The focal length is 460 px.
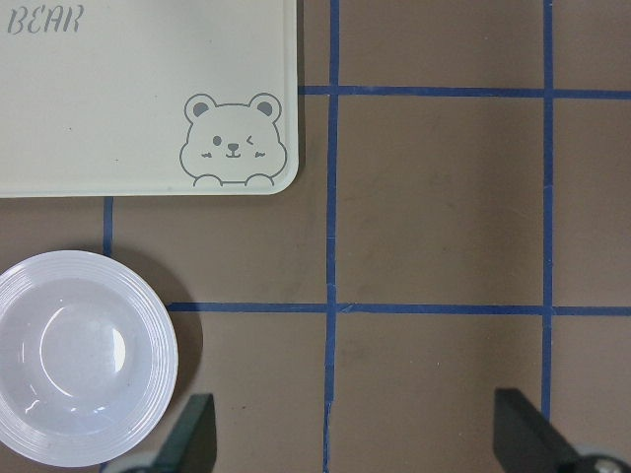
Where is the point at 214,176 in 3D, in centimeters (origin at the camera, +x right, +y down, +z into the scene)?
(-11.3, -6.6, 50.4)

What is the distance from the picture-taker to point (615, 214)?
508 mm

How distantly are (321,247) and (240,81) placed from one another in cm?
20.4

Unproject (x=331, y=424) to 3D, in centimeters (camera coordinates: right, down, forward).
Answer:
(1.6, 20.8, 50.7)

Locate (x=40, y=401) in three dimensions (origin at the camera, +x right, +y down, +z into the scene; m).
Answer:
(-0.298, 0.178, 0.492)

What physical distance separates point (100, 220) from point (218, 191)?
0.14 metres

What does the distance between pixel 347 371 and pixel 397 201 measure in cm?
19.6

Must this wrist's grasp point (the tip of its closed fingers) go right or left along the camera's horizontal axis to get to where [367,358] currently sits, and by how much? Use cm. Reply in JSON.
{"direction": "right", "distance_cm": 4.3}

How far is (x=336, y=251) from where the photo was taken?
507mm

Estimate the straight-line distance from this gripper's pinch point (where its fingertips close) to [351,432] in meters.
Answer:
0.38

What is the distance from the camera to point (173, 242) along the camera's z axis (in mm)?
507

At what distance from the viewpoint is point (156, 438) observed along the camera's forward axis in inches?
19.99

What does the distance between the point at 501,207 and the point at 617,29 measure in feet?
0.78

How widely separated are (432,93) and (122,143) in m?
0.34

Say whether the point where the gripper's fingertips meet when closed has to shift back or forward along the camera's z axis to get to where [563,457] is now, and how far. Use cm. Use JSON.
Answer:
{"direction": "back", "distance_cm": 5.0}

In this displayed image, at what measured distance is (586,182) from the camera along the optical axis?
507 millimetres

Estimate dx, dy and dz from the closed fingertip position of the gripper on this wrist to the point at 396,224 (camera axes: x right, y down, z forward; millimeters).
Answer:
(76, -71, 347)

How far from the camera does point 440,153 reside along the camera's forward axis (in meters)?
0.51

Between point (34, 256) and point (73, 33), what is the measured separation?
248mm

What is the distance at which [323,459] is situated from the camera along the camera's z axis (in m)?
0.51

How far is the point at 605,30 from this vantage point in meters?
0.51

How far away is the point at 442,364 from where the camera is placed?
507 millimetres
